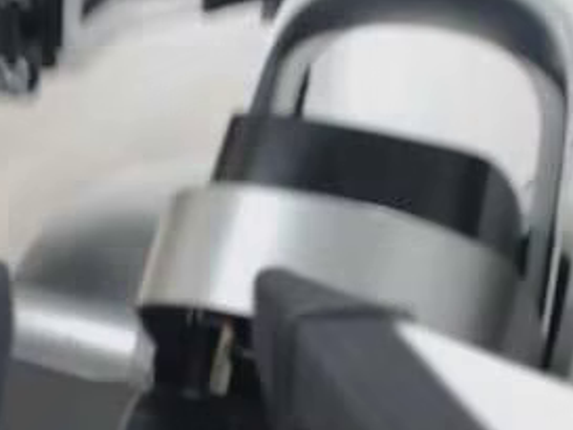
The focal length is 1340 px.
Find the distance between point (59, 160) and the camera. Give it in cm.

101.8 centimetres

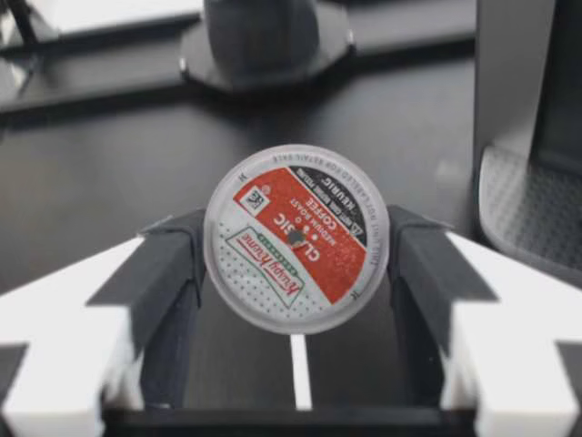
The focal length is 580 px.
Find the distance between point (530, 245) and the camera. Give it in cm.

39.4 centimetres

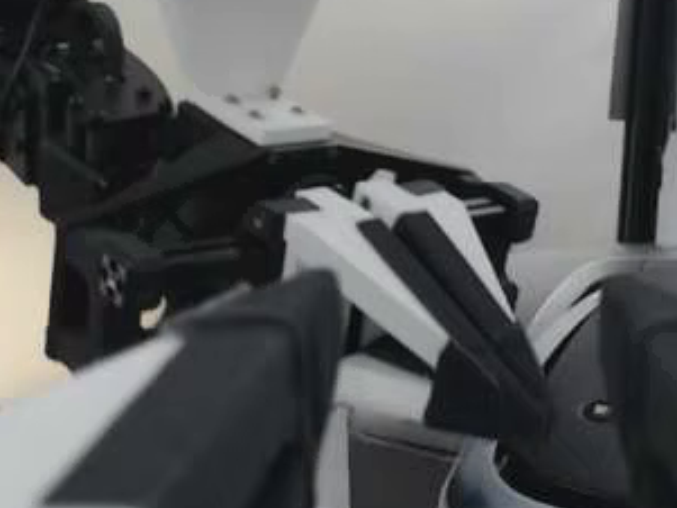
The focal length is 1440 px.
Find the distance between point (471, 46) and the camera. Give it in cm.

107.3 centimetres

